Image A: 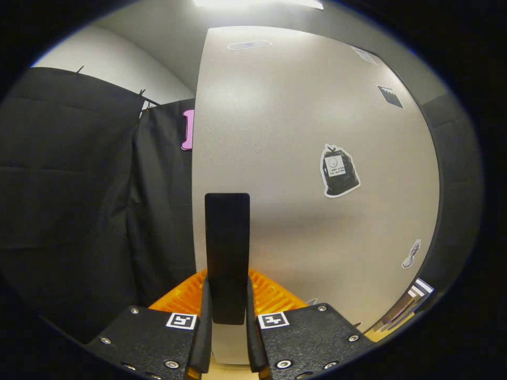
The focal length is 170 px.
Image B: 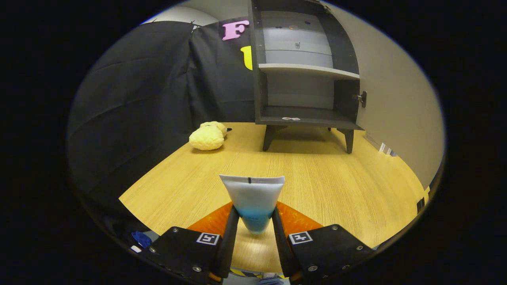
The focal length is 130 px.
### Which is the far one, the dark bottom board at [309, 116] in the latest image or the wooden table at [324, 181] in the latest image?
the dark bottom board

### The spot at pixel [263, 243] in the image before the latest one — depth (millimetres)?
around 144 mm

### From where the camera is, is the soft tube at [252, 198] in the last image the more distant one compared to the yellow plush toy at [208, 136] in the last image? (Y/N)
N

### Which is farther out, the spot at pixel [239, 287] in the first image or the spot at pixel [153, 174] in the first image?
the spot at pixel [153, 174] in the first image

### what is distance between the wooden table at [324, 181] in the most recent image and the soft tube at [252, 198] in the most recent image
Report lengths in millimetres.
around 251 mm

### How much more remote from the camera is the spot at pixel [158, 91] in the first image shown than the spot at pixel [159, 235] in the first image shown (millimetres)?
around 446 mm

